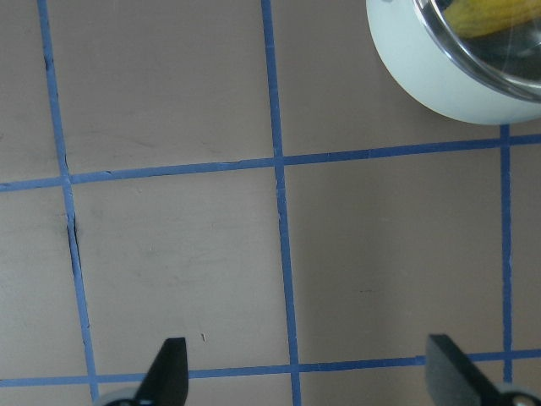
depth of the spot at pixel x=368, y=162 420 mm
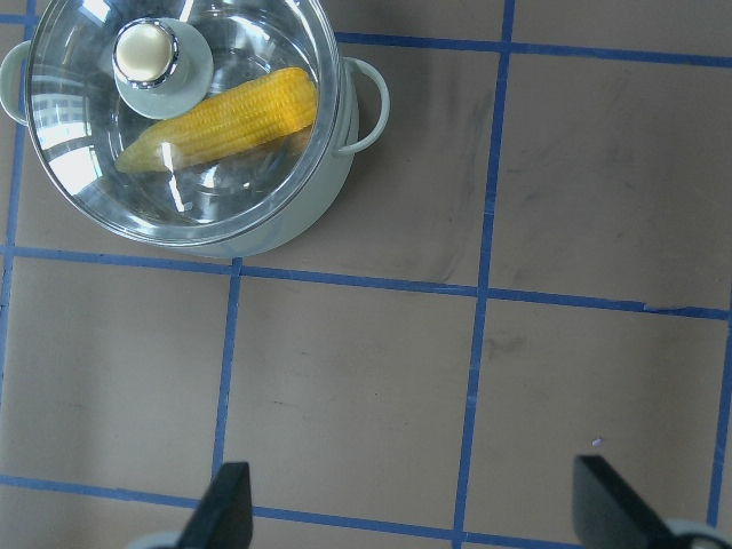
depth of the spot at pixel x=134, y=436 536 mm
